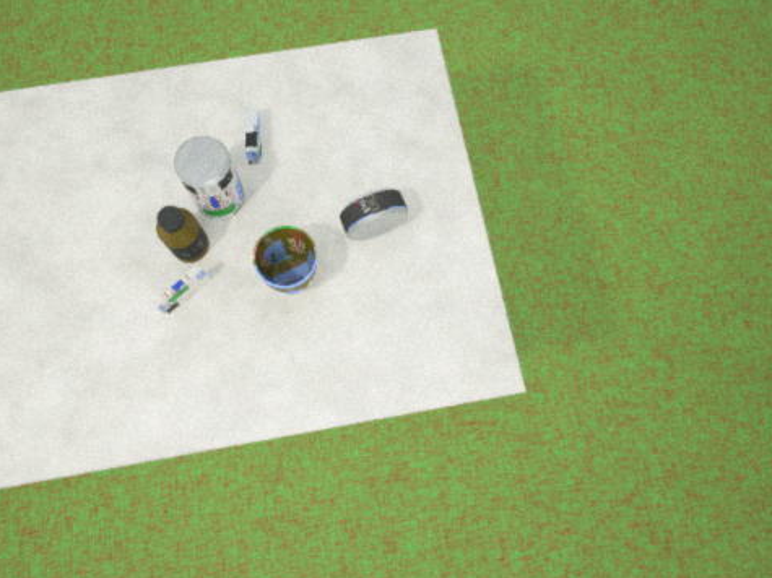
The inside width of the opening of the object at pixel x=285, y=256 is 7.1 centimeters.
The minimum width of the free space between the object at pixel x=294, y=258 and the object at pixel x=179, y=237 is 7.6 centimeters.
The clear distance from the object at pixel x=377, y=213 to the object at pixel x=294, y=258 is 4.8 centimeters.
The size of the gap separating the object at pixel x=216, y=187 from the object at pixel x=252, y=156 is 2.8 centimeters.
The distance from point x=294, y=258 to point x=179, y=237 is 15.3 centimeters.
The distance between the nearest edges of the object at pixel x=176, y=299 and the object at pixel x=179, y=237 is 2.1 centimeters.
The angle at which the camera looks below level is 76°.
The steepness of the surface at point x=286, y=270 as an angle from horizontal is 0°.
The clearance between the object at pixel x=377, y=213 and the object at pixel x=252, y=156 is 13.9 centimeters.
